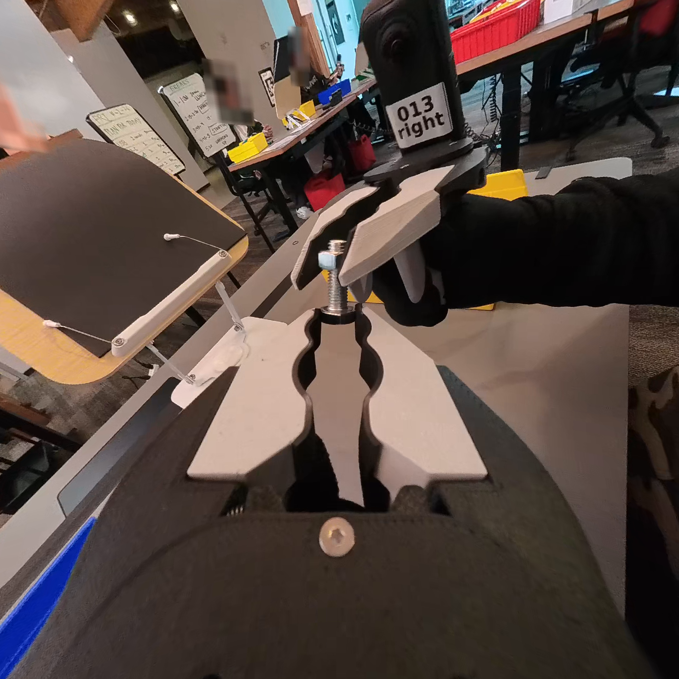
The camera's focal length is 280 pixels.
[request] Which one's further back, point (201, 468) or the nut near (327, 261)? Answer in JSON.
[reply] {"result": "nut near (327, 261)"}
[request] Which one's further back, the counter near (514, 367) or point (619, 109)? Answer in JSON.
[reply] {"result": "point (619, 109)"}
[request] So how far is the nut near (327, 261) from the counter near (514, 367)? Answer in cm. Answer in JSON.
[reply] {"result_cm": 30.4}
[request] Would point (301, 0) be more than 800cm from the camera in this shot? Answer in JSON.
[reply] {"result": false}
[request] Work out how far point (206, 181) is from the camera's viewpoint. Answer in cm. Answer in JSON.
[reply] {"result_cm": 443.9}
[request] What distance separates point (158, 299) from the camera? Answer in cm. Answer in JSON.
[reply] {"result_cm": 40.7}
